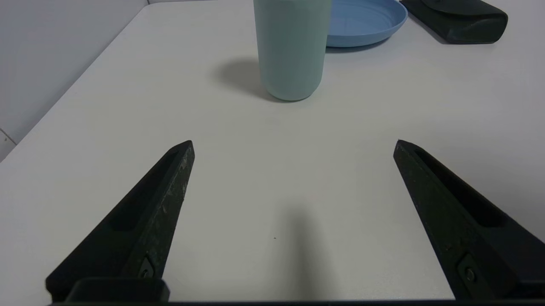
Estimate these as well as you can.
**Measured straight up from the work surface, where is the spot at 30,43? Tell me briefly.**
Its height is 5.6 cm.

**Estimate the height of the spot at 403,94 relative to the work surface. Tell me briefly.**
It's 0.0 cm up.

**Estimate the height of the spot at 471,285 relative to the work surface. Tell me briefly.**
Its height is 9.1 cm.

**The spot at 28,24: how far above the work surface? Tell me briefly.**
Its height is 7.2 cm.

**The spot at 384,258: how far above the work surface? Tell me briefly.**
It's 0.0 cm up.

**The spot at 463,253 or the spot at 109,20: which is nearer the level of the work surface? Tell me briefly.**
It's the spot at 109,20.

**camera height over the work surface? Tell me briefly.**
It's 17.3 cm up.

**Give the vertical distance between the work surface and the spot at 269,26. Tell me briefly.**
It's 8.1 cm up.

